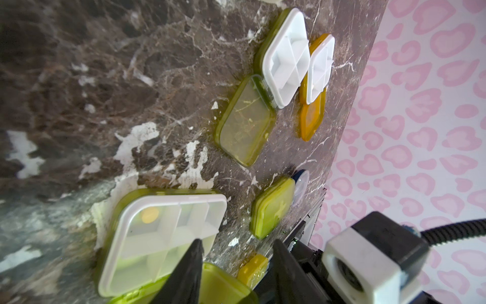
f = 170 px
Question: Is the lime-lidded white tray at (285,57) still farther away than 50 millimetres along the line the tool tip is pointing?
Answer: yes

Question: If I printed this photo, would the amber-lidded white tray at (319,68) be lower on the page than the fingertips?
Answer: no

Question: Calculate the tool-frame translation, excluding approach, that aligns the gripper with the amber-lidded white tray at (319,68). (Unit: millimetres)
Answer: 106 to the right / 79 up

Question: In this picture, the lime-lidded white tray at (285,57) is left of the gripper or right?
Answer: right

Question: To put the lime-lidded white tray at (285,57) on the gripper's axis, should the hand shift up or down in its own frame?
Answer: up

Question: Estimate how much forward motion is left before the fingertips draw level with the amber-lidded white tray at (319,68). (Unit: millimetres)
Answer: 177

